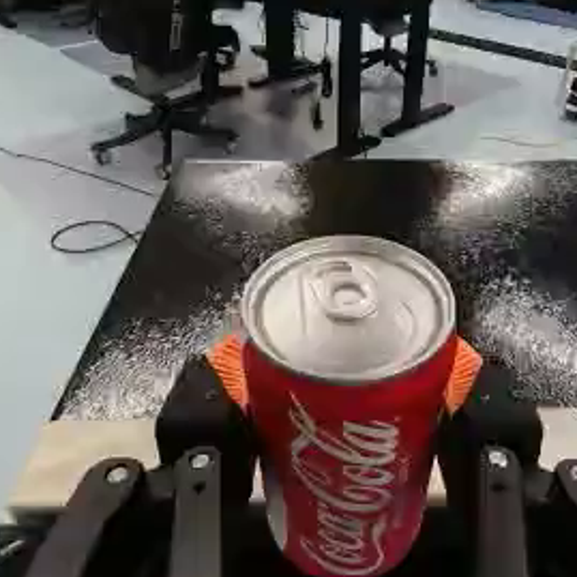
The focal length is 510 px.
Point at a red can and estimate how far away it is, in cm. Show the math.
Location: (348, 312)
Opposite edges: (249, 413), (442, 405)
Size in pixels = sqrt((442 - 249)^2 + (413 - 405)^2) = 193 px
Physical size ≈ 5.1 cm
Distance = focal length * physical size / size in pixels = 510 * 5.1 / 193 = 13.5 cm
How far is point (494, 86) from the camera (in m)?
3.38
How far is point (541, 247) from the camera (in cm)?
43.9
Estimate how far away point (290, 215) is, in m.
0.47
